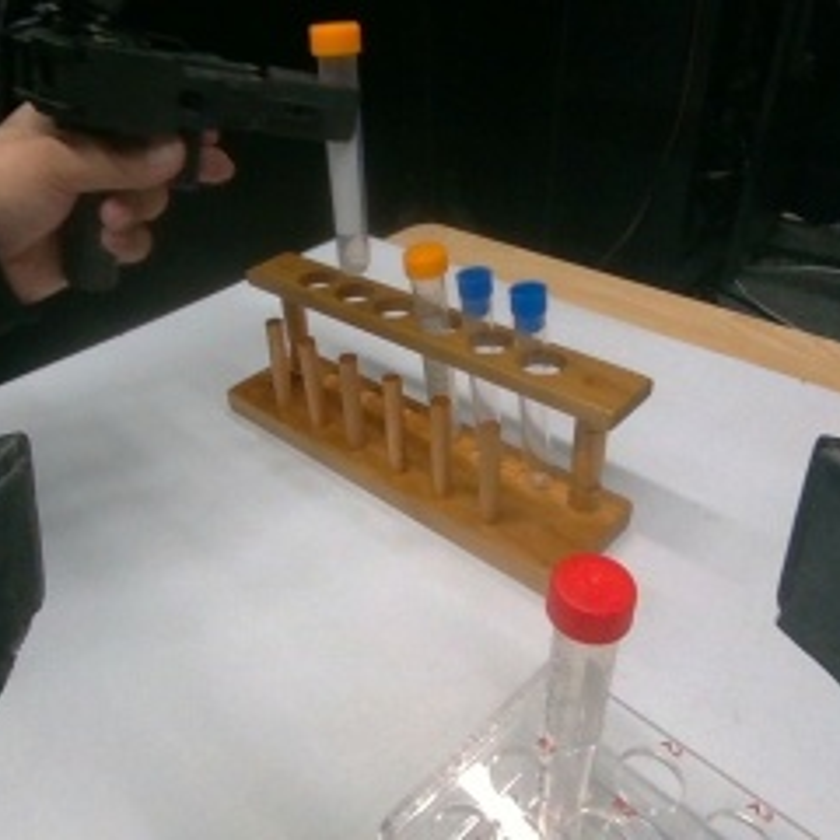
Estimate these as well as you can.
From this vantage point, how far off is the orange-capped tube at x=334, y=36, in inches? About 12.7in
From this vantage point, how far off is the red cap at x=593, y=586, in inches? About 7.3in
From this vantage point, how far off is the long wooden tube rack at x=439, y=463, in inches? About 14.5in
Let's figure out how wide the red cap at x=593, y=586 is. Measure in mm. About 20mm
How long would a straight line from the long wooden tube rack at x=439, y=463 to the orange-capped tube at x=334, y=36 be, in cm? About 19.7cm
